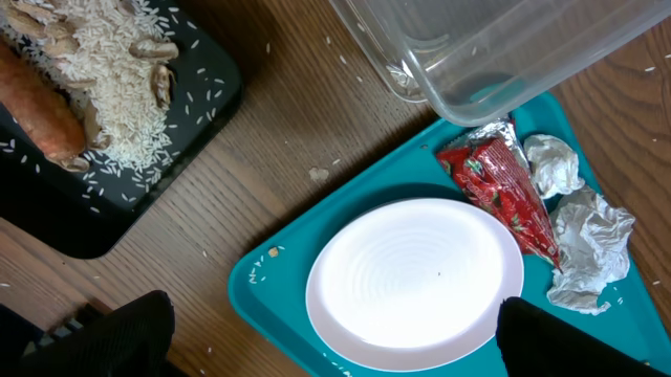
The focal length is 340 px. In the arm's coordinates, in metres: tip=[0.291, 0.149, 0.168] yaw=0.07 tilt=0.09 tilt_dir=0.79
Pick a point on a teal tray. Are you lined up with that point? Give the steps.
Teal tray: pixel (406, 176)
Spot straight below the gripper: (321, 142)
Offset right in the picture ≈ 0.067 m
Offset up in the picture ≈ -0.026 m
Picture right, in the arm's axes = (cos(yaw), sin(yaw)) = (cos(0.07), sin(0.07)) = (0.998, 0.070)
Picture up, in the arm's axes = (-sin(yaw), cos(yaw)) = (-0.070, 0.998)
Move = offset right × picture right + offset up × picture up = 0.067 × (0.998, 0.070) + (-0.026) × (-0.070, 0.998) = (0.069, -0.021) m
New position = tip + move = (0.291, 0.149) + (0.069, -0.021) = (0.360, 0.128) m
Length of the move = √(0.069² + (-0.021)²) = 0.072 m
Lined up (within 0.02 m)? 0.072 ≥ 0.02, so no
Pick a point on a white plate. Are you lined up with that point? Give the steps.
White plate: pixel (417, 271)
Spot straight below the gripper: (321, 142)
Offset right in the picture ≈ 0.085 m
Offset up in the picture ≈ -0.114 m
Picture right, in the arm's axes = (cos(yaw), sin(yaw)) = (cos(0.07), sin(0.07)) = (0.998, 0.070)
Picture up, in the arm's axes = (-sin(yaw), cos(yaw)) = (-0.070, 0.998)
Move = offset right × picture right + offset up × picture up = 0.085 × (0.998, 0.070) + (-0.114) × (-0.070, 0.998) = (0.093, -0.108) m
New position = tip + move = (0.291, 0.149) + (0.093, -0.108) = (0.384, 0.041) m
Length of the move = √(0.093² + (-0.108)²) = 0.143 m
Lined up (within 0.02 m)? 0.143 ≥ 0.02, so no
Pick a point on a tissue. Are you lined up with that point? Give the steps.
Tissue: pixel (592, 225)
Spot straight below the gripper: (321, 142)
Offset right in the picture ≈ 0.201 m
Offset up in the picture ≈ -0.051 m
Picture right, in the arm's axes = (cos(yaw), sin(yaw)) = (cos(0.07), sin(0.07)) = (0.998, 0.070)
Picture up, in the arm's axes = (-sin(yaw), cos(yaw)) = (-0.070, 0.998)
Move = offset right × picture right + offset up × picture up = 0.201 × (0.998, 0.070) + (-0.051) × (-0.070, 0.998) = (0.204, -0.037) m
New position = tip + move = (0.291, 0.149) + (0.204, -0.037) = (0.495, 0.112) m
Length of the move = √(0.204² + (-0.037)²) = 0.207 m
Lined up (within 0.02 m)? 0.207 ≥ 0.02, so no
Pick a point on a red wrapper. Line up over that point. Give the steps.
Red wrapper: pixel (480, 163)
Spot straight below the gripper: (321, 142)
Offset right in the picture ≈ 0.112 m
Offset up in the picture ≈ -0.007 m
Picture right, in the arm's axes = (cos(yaw), sin(yaw)) = (cos(0.07), sin(0.07)) = (0.998, 0.070)
Picture up, in the arm's axes = (-sin(yaw), cos(yaw)) = (-0.070, 0.998)
Move = offset right × picture right + offset up × picture up = 0.112 × (0.998, 0.070) + (-0.007) × (-0.070, 0.998) = (0.112, 0.001) m
New position = tip + move = (0.291, 0.149) + (0.112, 0.001) = (0.403, 0.150) m
Length of the move = √(0.112² + 0.001²) = 0.112 m
Lined up before the move (within 0.02 m)? 0.112 ≥ 0.02, so no
